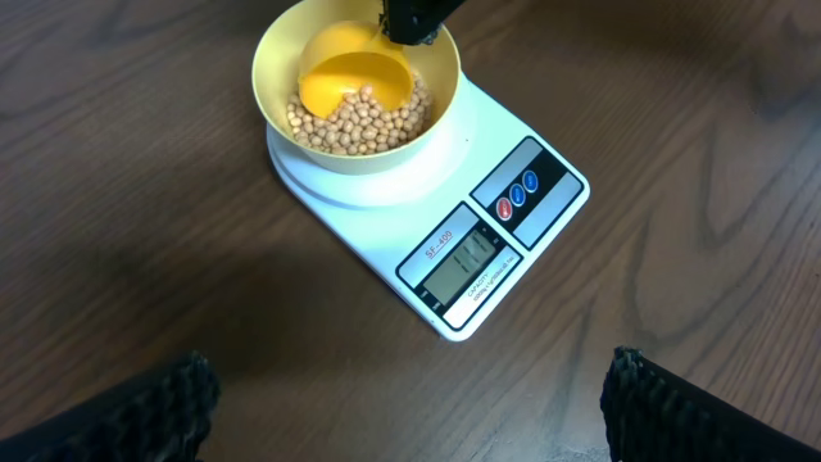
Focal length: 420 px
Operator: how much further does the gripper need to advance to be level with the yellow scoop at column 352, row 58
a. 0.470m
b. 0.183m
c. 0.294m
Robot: b
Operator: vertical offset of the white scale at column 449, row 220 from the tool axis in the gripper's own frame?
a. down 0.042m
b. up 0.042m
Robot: a
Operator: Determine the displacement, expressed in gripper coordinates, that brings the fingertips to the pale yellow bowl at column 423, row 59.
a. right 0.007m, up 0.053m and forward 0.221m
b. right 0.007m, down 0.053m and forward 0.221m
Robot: a
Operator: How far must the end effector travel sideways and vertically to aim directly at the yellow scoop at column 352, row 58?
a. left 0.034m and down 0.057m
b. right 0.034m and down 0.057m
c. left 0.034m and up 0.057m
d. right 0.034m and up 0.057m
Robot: c
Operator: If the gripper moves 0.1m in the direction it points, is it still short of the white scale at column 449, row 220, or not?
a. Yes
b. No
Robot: a
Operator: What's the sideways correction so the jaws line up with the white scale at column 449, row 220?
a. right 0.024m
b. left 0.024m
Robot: a
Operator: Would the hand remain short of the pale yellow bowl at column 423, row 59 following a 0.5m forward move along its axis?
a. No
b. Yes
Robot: a
